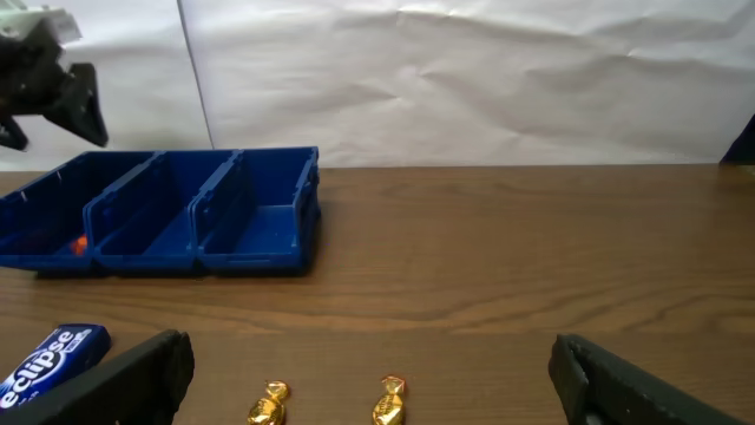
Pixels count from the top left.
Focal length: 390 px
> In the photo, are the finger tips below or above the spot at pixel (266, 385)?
above
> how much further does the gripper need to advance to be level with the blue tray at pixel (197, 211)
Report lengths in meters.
0.244 meters
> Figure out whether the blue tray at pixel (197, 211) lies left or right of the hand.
left
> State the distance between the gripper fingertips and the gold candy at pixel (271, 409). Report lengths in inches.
7.9 inches
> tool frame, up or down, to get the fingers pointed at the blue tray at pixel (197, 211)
down
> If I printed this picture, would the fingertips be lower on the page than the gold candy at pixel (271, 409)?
no
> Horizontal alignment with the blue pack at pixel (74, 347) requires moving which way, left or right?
left
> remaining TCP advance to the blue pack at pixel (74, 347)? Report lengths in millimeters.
127 millimeters
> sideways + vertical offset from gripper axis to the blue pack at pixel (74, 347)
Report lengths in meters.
0.226 meters to the left / 0.147 meters down
